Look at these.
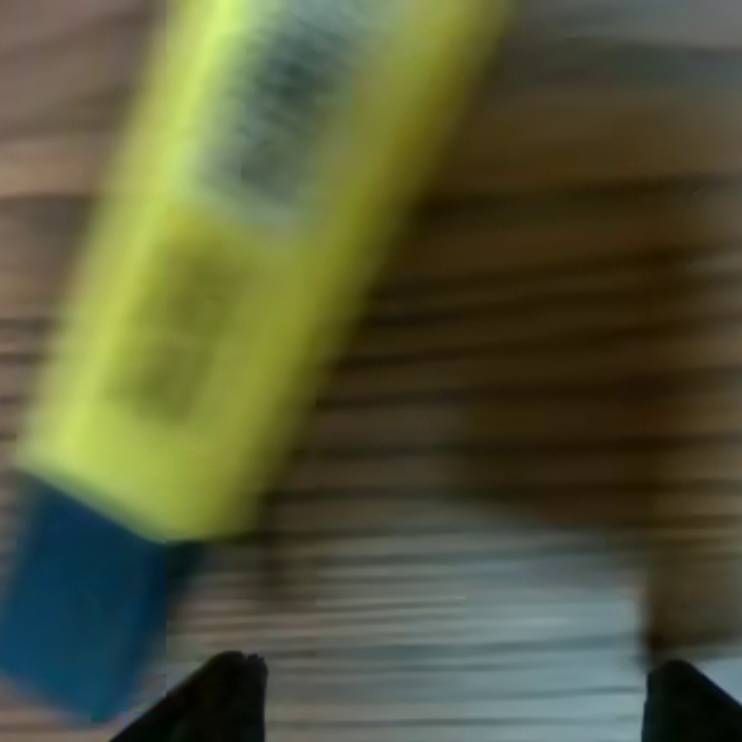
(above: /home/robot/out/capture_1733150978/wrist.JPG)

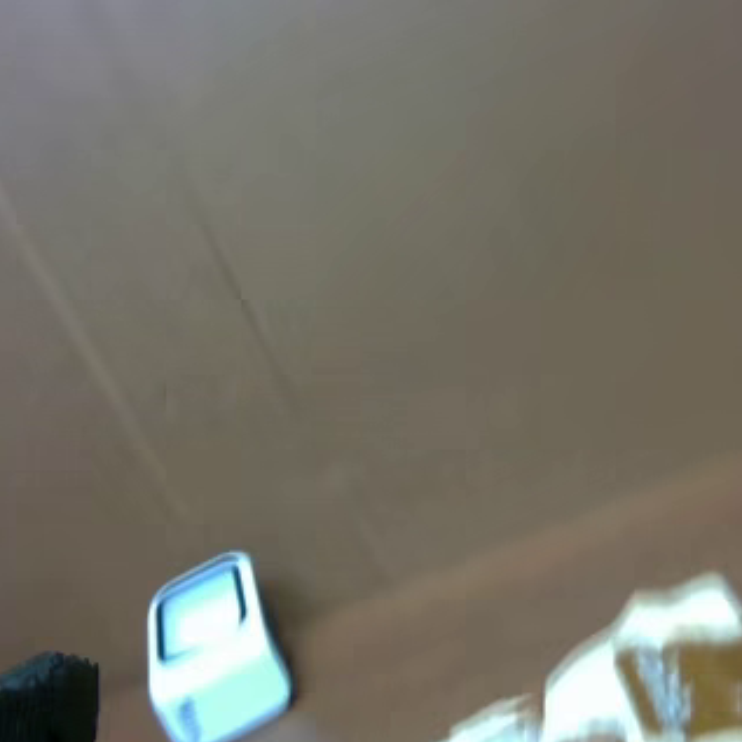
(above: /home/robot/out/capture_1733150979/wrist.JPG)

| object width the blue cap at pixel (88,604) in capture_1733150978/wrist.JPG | 0.8 inches |
